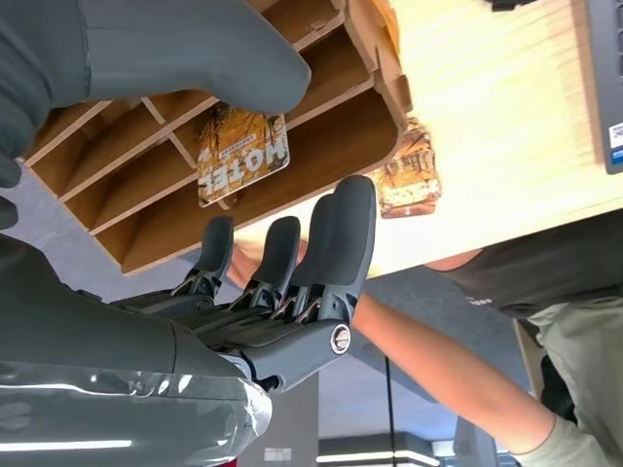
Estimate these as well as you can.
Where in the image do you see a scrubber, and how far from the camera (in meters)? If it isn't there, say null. null
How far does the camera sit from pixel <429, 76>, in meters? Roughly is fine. 0.32 m.
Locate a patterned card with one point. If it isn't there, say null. <241, 154>
